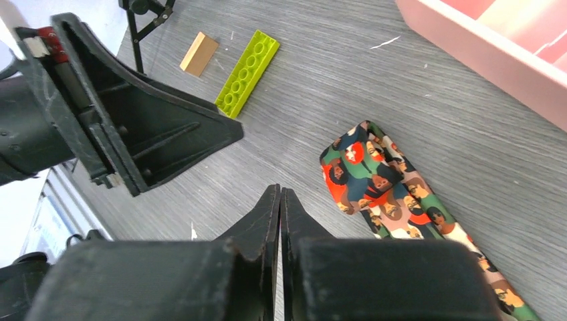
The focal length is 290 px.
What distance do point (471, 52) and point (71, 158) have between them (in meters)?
0.26

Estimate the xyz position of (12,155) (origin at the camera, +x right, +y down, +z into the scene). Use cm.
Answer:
(-15.2, -0.3, 15.9)

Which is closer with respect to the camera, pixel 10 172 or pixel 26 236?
pixel 10 172

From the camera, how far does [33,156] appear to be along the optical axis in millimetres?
165

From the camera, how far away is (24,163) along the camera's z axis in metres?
0.17

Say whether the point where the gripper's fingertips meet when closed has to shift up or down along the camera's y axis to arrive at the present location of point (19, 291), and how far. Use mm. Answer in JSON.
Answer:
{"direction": "down", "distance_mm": 121}

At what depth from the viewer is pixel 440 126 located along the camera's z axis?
0.23 meters

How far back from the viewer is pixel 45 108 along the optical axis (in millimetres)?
151

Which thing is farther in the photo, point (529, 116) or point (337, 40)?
point (337, 40)

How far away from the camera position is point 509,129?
20.2cm

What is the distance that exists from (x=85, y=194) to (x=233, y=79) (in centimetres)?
36.1

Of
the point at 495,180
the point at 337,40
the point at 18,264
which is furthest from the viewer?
the point at 18,264

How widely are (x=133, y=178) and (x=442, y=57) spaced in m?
0.24

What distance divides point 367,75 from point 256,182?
0.15 meters

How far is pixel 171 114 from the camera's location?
182 millimetres

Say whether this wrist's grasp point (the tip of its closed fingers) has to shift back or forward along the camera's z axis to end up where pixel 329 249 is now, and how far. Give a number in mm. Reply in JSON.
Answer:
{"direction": "back", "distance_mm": 115}

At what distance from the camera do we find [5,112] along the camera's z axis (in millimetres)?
153

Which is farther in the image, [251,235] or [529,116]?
[529,116]

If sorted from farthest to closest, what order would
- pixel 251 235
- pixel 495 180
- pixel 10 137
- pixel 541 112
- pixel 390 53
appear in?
pixel 390 53, pixel 495 180, pixel 541 112, pixel 10 137, pixel 251 235

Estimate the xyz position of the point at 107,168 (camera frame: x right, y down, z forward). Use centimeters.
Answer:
(-10.8, 0.5, 17.4)

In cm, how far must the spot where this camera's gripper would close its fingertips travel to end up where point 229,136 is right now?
8.0

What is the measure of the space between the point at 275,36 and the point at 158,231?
28.8cm

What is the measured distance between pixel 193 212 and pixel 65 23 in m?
0.26

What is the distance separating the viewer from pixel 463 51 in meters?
0.19

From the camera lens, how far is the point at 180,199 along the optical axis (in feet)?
1.21

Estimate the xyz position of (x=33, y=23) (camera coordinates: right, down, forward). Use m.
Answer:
(-0.389, -0.213, 0.443)

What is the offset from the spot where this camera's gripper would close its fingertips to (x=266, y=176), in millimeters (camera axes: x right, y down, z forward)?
(-17, -1, 155)
